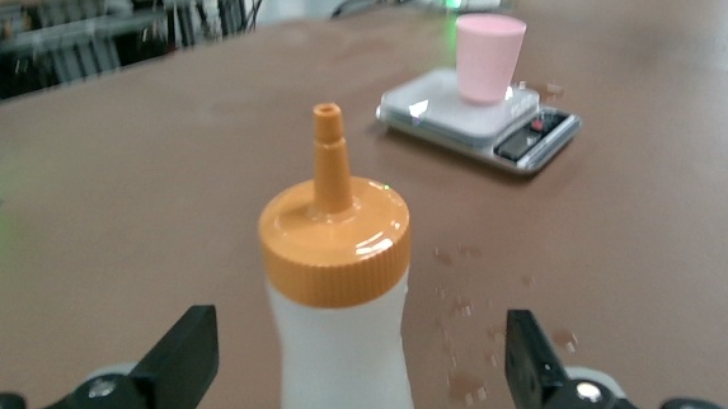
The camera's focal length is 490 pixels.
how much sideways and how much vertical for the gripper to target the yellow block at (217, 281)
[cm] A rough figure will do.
I'd need a view that shows the yellow block, and this one doesn't.
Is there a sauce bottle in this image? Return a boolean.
True
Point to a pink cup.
(491, 57)
